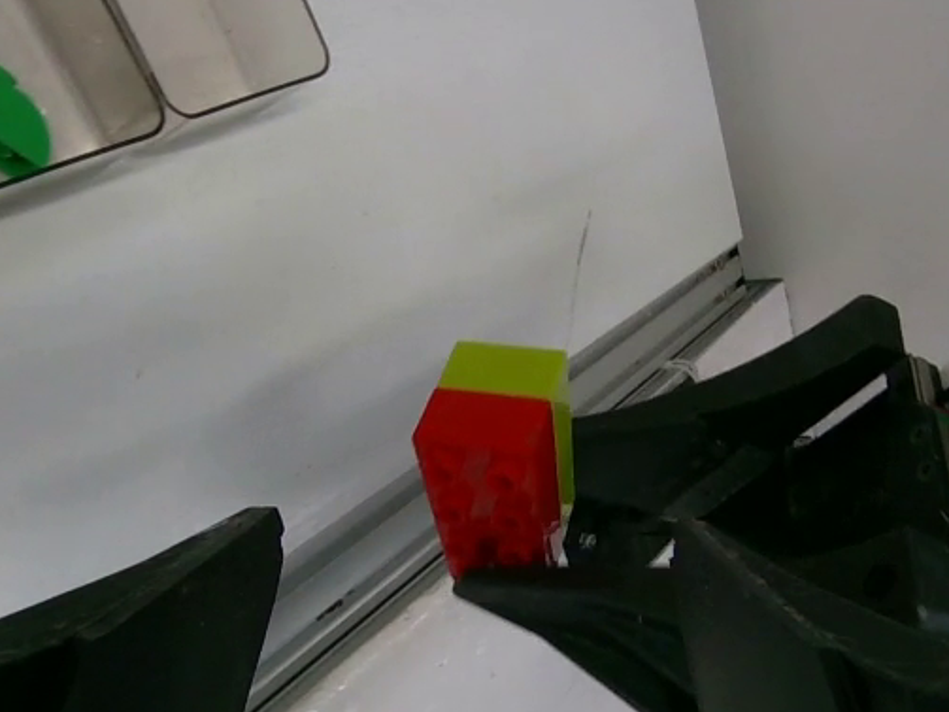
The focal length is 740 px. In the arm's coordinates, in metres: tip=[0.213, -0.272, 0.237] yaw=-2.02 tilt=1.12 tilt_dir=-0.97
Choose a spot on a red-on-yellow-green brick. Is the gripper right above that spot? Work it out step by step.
Red-on-yellow-green brick: pixel (525, 372)
Spot straight below the gripper: (101, 488)
Gap right in the picture ≈ 0.042 m
Gap up in the picture ≈ 0.037 m
Picture right, in the arm's axes = (cos(yaw), sin(yaw)) = (cos(-2.02), sin(-2.02)) = (-0.434, -0.901)
Picture up, in the arm's axes = (-sin(yaw), cos(yaw)) = (0.901, -0.434)
Move = gap right * picture right + gap up * picture up = 0.042 * (-0.434, -0.901) + 0.037 * (0.901, -0.434) = (0.015, -0.054) m
Target = tip + move = (0.213, -0.272) + (0.015, -0.054) = (0.228, -0.326) m
Length of the move = sqrt(0.015^2 + (-0.054)^2) = 0.056 m
Lined up (within 0.02 m)? 0.056 >= 0.02, so no
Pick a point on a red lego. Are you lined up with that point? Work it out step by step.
Red lego: pixel (483, 444)
Spot straight below the gripper: (101, 488)
Gap right in the picture ≈ 0.024 m
Gap up in the picture ≈ 0.017 m
Picture right, in the arm's axes = (cos(yaw), sin(yaw)) = (cos(-2.02), sin(-2.02)) = (-0.434, -0.901)
Picture up, in the arm's axes = (-sin(yaw), cos(yaw)) = (0.901, -0.434)
Move = gap right * picture right + gap up * picture up = 0.024 * (-0.434, -0.901) + 0.017 * (0.901, -0.434) = (0.005, -0.029) m
Target = tip + move = (0.213, -0.272) + (0.005, -0.029) = (0.218, -0.301) m
Length of the move = sqrt(0.005^2 + (-0.029)^2) = 0.029 m
Lined up (within 0.02 m)? 0.029 >= 0.02, so no
